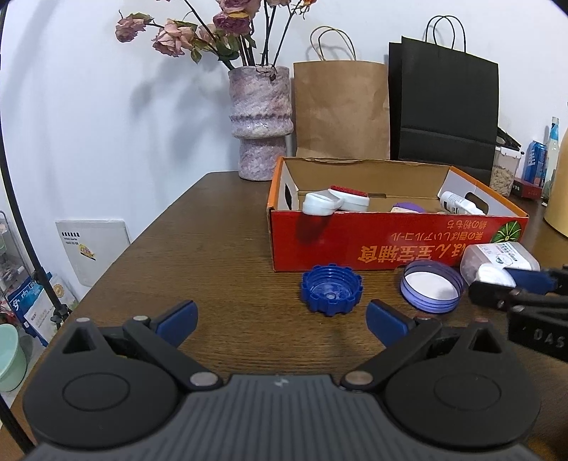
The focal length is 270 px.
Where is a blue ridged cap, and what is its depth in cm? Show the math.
Pixel: (332, 290)
Opposite edges: (301, 283), (360, 297)
Size in the image = sqrt((360 - 301)**2 + (297 - 283)**2) = 61 px
Real size ~ 5.2 cm
Depth = focal length * real size / size in the image = 270 * 5.2 / 61 = 23.0 cm
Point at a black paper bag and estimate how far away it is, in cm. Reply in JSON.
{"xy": [442, 92], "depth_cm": 40.8}
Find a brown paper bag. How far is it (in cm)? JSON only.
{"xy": [342, 98], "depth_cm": 48.8}
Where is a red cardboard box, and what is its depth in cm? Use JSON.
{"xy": [375, 239], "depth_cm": 24.6}
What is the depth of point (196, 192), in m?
0.502
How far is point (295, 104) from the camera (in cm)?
53.9
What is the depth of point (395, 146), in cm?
50.2
